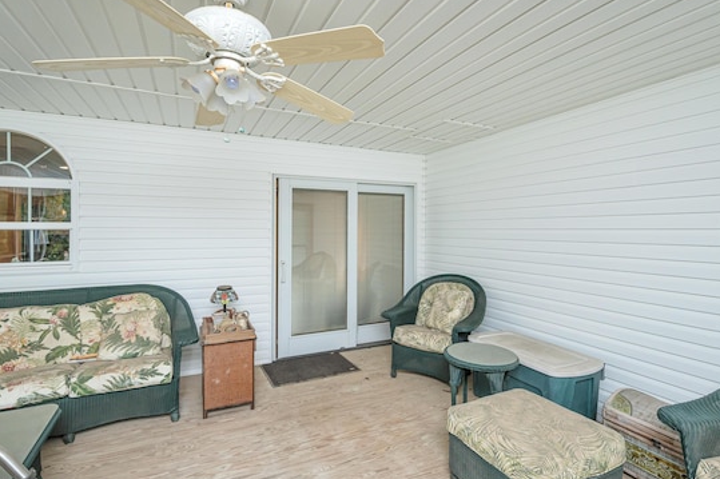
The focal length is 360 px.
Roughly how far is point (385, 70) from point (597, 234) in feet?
7.38

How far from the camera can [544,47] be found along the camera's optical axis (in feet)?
7.07

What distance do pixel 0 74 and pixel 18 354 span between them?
7.14ft

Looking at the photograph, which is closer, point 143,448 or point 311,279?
point 143,448

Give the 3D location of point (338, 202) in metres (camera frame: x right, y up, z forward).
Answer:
(-0.28, 0.50, 4.84)

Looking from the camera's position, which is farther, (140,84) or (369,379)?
(369,379)

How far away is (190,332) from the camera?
3.24 meters

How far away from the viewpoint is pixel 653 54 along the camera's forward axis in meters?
2.23

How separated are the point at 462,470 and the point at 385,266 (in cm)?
319

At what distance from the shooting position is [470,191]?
4411 mm

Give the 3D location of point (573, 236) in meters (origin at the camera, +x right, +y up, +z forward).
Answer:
(1.95, 0.02, 3.24)

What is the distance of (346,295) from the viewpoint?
16.1 ft

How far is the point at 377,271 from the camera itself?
203 inches

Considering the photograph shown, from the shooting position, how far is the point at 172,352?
3080 mm

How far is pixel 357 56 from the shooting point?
1.57 metres

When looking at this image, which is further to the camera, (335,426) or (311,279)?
(311,279)

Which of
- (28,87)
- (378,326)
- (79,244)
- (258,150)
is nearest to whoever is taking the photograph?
(28,87)

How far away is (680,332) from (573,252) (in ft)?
3.15

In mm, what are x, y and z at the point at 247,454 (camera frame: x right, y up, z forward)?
(-823, -1584, 2614)

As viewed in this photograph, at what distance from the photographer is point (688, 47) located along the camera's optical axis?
214 cm

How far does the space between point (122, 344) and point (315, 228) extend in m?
2.42

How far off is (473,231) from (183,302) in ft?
11.0

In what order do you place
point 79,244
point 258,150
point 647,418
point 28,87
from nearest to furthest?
1. point 647,418
2. point 28,87
3. point 79,244
4. point 258,150
